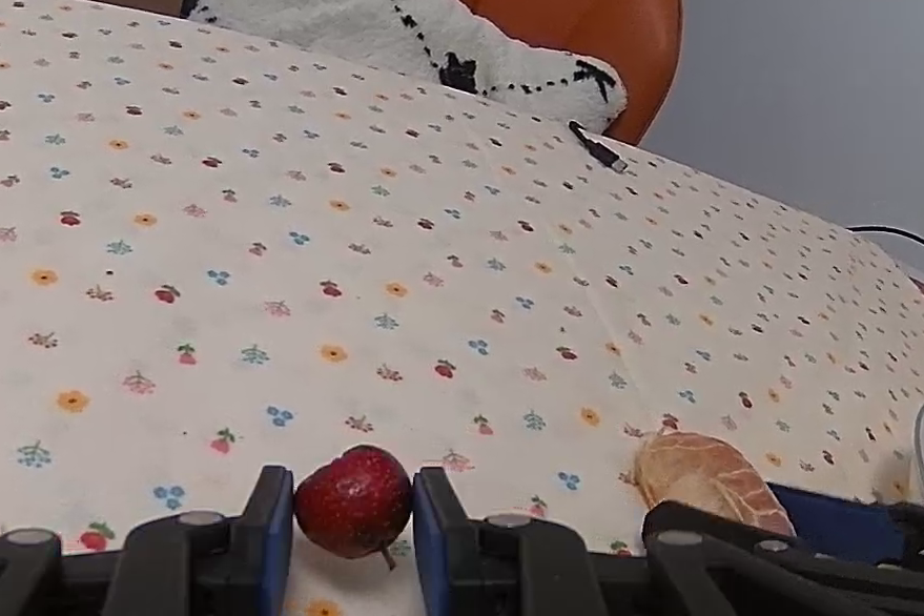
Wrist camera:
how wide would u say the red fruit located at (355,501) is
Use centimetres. 2.3 cm
